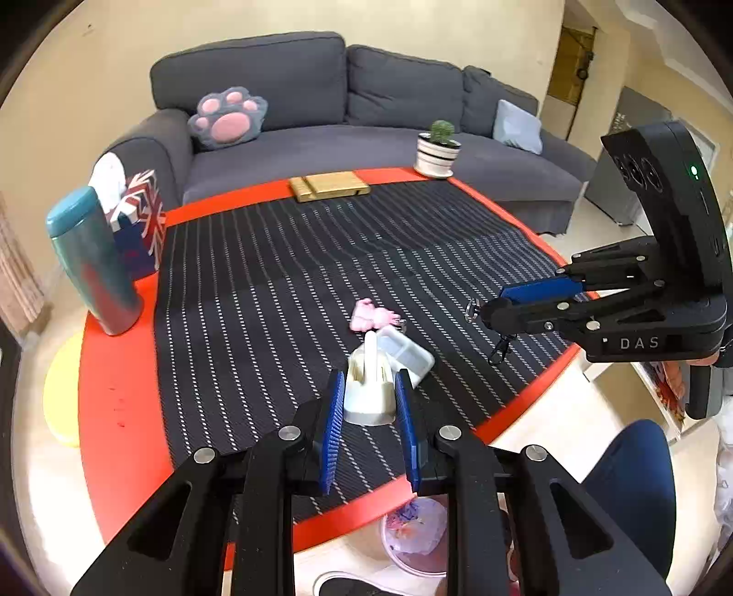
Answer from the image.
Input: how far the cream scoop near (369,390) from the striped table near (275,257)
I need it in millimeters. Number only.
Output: 261
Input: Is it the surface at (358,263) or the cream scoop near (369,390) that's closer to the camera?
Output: cream scoop near (369,390)
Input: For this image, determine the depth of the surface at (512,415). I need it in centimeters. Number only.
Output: 22.3
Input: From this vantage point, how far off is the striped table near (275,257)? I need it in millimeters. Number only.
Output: 329
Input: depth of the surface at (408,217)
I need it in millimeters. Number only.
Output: 429
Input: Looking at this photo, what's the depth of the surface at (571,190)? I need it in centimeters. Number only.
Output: 123.1
